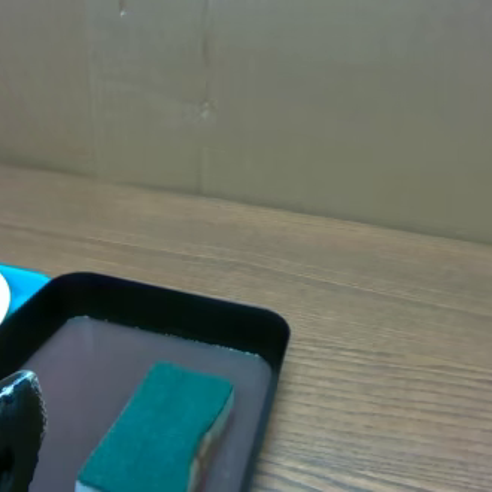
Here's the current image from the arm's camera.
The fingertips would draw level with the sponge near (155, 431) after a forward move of 124 mm.
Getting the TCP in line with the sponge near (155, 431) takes 66 mm left and 147 mm down.
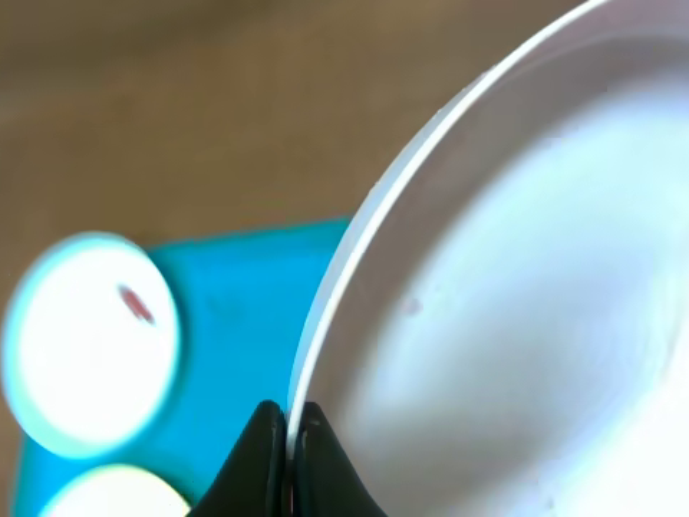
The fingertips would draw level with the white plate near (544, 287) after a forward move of 24 mm.
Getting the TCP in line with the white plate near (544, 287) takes 61 mm right and 18 mm up.
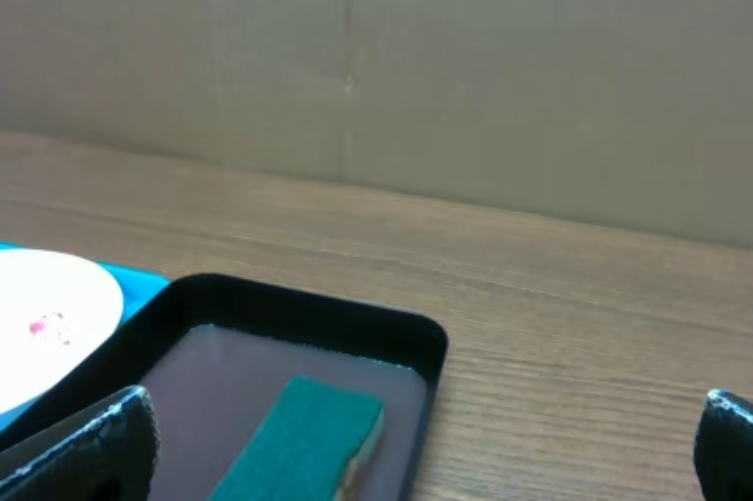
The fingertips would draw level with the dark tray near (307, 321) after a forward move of 242 mm.
